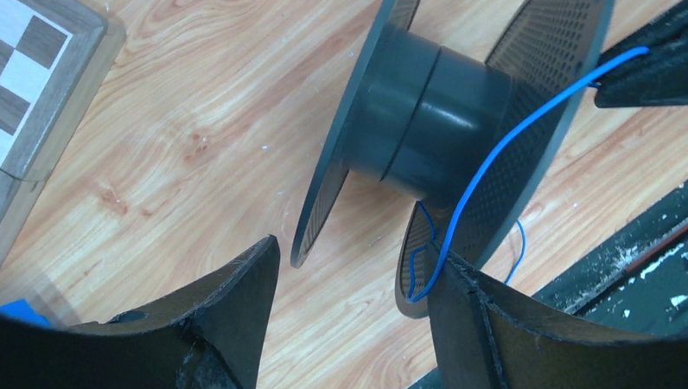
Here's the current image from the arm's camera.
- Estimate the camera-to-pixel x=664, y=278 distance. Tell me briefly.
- Relative to the camera, pixel x=664, y=278 sits at a depth of 297 millimetres.
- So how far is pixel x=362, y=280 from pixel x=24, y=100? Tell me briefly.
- Pixel x=362, y=280 and pixel x=24, y=100 are 302 millimetres apart.
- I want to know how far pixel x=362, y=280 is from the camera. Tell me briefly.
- The camera sees pixel x=362, y=280 at a depth of 313 millimetres.
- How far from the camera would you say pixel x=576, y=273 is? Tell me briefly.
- In this image, the depth of pixel x=576, y=273 is roughly 318 millimetres.
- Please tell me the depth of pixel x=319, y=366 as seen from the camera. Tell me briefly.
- The distance from the camera to pixel x=319, y=366 is 318 millimetres.
